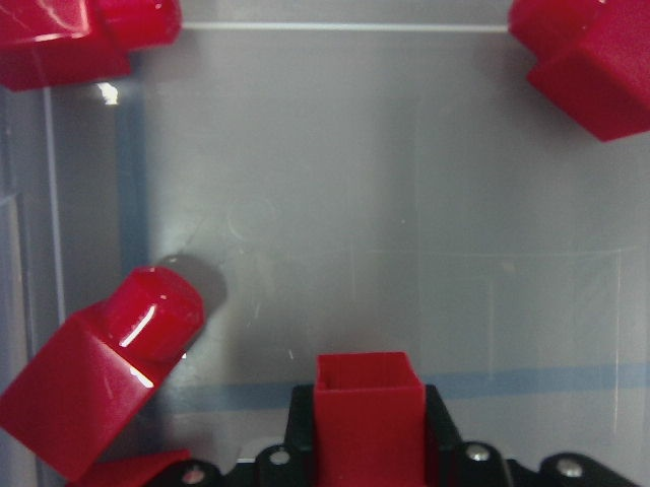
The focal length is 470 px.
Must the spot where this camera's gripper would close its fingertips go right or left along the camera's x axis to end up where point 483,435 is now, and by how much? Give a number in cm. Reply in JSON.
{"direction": "right", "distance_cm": 4.8}

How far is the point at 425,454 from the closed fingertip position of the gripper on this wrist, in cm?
3.1

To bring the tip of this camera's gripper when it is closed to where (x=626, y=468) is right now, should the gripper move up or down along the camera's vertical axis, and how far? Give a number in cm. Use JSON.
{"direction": "down", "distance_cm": 3.3}

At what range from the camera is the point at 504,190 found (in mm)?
177

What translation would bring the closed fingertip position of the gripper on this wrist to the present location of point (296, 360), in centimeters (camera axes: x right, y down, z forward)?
(-2.4, -1.5, 1.3)

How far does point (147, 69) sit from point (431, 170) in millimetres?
106

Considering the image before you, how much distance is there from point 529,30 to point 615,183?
0.231ft

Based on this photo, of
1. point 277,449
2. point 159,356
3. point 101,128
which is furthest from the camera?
point 101,128

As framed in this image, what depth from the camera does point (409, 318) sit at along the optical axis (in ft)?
0.579

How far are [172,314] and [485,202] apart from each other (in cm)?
11.7

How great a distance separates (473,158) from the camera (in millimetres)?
175

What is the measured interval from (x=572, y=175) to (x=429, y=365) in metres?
0.091

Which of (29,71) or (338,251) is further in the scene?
(338,251)

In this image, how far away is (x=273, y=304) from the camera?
0.561 ft

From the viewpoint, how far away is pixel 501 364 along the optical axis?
7.13 inches

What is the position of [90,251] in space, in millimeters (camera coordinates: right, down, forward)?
(-82, 2, 164)

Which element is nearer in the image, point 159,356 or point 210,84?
point 159,356

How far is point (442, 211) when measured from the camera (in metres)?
0.175

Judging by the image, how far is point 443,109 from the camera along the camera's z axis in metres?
0.172

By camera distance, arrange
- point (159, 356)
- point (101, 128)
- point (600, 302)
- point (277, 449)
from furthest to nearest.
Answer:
point (600, 302), point (101, 128), point (159, 356), point (277, 449)

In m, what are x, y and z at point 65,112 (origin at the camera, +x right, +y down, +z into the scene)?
(-0.089, -0.045, 0.159)

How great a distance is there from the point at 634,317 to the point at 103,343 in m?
0.191

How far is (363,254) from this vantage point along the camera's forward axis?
173mm

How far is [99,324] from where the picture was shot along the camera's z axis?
13.4 cm

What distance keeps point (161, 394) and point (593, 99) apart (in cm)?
17.7

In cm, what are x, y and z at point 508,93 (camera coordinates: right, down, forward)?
(6.7, -5.6, 17.4)

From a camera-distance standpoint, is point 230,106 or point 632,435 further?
point 632,435
